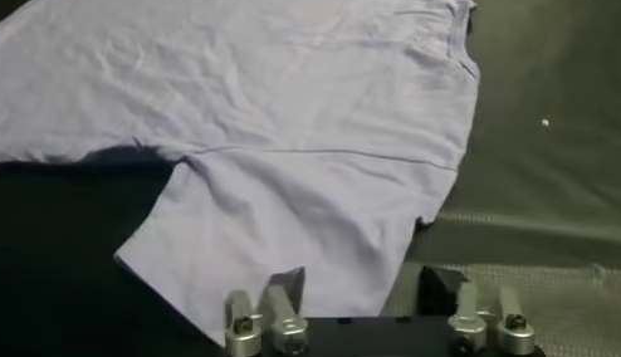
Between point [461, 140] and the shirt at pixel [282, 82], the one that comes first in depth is point [461, 140].
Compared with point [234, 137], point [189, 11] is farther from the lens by 173 mm.
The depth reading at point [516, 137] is 302 mm.
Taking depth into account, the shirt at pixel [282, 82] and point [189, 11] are 203 mm apart.
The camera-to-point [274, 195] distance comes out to 281 mm.
